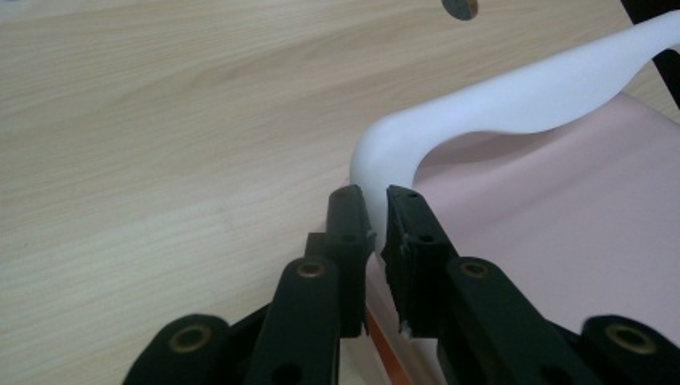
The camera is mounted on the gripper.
**Need depth of the spot at pixel column 302, row 16 from the camera. Roughly is fine. Say it as you would aloud.**
thirty-six centimetres

**Which of the spot at pixel column 659, row 71 and the spot at pixel column 220, row 101 is the camera farther from?**
the spot at pixel column 659, row 71

**Along the viewing direction, how far away is the spot at pixel column 212, row 138? Roughly is fine. Say it as you would aloud.**
thirty-two centimetres

**Guess how far the spot at pixel column 457, row 77 is from the lens. Roughly is fine. Say it as you would aloud.**
thirty-nine centimetres

**What is the distance between the camera and the spot at pixel column 165, row 140? Roughly is fine. Say it as you would aloud.**
thirty-one centimetres

**Judging from the image, how far is the spot at pixel column 220, row 101 from the spot at pixel column 165, row 140? Roughly is fine. Say it as you would aloud.**
six centimetres

**Q: distance between the spot at pixel column 302, row 16 and the spot at pixel column 212, row 138? Roughly is fine. Say it as you would aloud.**
sixteen centimetres

